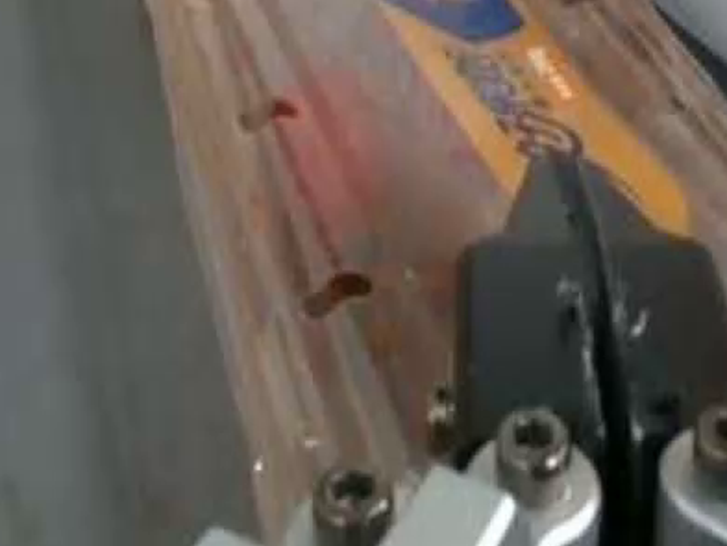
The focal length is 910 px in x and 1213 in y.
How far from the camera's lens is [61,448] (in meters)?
0.134

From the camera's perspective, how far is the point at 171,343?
0.153m

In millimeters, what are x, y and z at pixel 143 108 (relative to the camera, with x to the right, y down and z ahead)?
(-45, -26, 194)

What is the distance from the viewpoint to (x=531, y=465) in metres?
0.092

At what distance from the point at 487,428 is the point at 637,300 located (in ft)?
0.086

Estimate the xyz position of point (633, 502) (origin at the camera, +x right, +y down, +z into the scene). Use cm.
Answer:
(3.0, 1.9, 9.7)

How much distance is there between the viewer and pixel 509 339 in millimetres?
109

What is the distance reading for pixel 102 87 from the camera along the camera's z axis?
19.2cm

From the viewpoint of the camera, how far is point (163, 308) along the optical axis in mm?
157

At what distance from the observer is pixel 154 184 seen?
179 mm

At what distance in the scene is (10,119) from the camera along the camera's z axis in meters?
0.178

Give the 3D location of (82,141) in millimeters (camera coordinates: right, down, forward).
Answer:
(-53, -19, 180)

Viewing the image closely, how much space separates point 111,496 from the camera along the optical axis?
0.430ft
